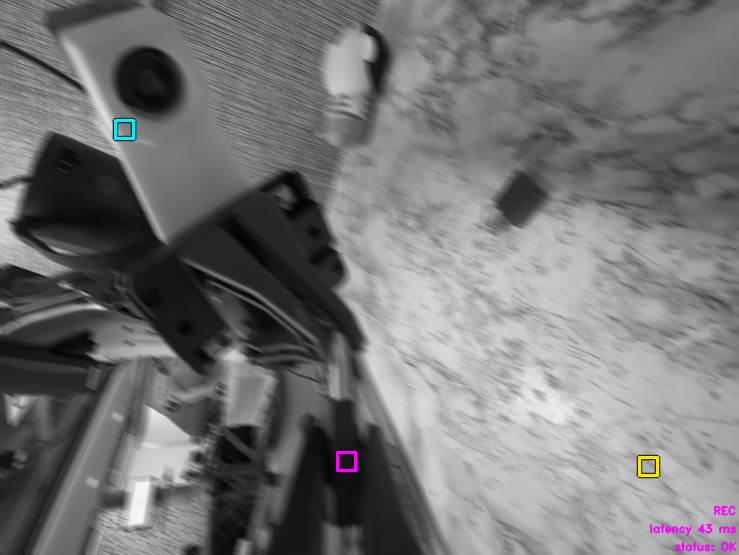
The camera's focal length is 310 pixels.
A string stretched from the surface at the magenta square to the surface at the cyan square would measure 11.9 centimeters.
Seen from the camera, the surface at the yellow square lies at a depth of 16.8 centimeters.
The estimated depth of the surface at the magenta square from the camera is 8.1 centimeters.
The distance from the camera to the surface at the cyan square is 9.7 centimeters.
